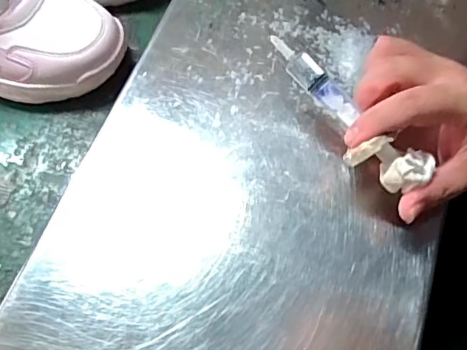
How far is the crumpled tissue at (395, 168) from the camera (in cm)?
30.3
